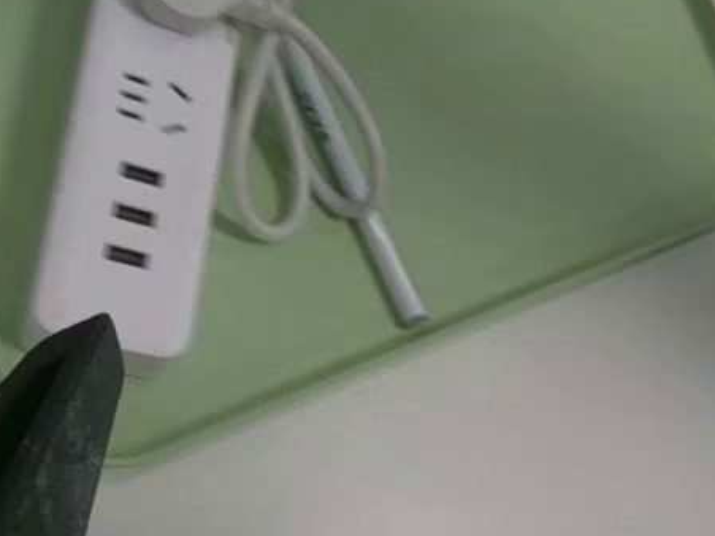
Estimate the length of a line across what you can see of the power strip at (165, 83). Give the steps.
True size ≈ 4.8 cm
Opposite edges: (79, 66), (228, 97)
Size in the image = √((228 - 79)² + (97 - 66)²) = 152 px
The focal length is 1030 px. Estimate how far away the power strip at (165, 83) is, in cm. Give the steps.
Distance from the camera = focal length · true size / size in the image = 1030 · 4.8 / 152 = 32.5 cm
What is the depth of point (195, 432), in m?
0.347
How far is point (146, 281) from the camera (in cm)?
31.7
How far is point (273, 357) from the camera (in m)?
0.365
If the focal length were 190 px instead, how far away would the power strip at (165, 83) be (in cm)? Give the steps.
Distance from the camera = focal length · true size / size in the image = 190 · 4.8 / 152 = 6.0 cm
